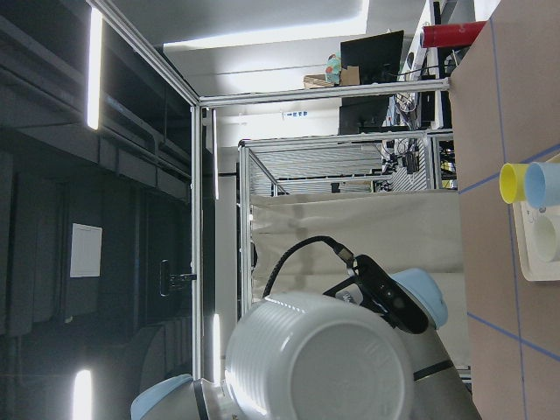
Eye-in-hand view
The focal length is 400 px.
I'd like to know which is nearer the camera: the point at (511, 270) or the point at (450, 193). The point at (511, 270).
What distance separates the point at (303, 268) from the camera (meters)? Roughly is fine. Around 2.0 metres.
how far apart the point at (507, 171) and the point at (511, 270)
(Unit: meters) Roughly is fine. Around 0.3 metres.
